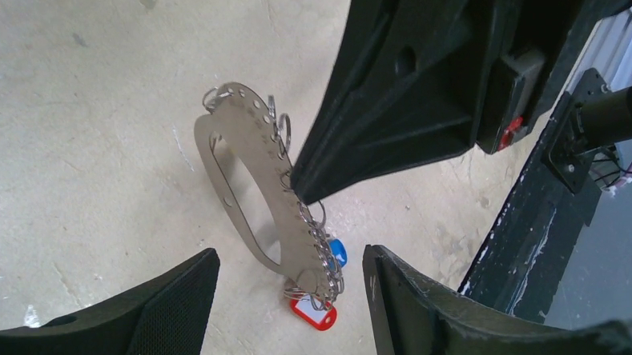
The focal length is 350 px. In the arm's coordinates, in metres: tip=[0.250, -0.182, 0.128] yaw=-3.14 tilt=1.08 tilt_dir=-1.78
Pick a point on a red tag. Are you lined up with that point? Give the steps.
Red tag: pixel (321, 319)
Where the gripper would land if lowered straight down: (240, 256)
Error right in the image ≈ 0.066 m
Error up in the image ≈ -0.048 m
Image right, in the arm's axes = (cos(yaw), sin(yaw)) = (cos(-3.14), sin(-3.14)) = (-1.000, -0.002)
Image up, in the arm's axes = (-sin(yaw), cos(yaw)) = (0.002, -1.000)
Move = error right * image right + error up * image up = 0.066 * (-1.000, -0.002) + (-0.048) * (0.002, -1.000) = (-0.066, 0.048) m
Goal = tip + move = (0.250, -0.182) + (-0.066, 0.048) = (0.184, -0.134) m
Length of the move = sqrt((-0.066)^2 + 0.048^2) = 0.082 m
Lined up (within 0.02 m)? 0.082 >= 0.02, so no
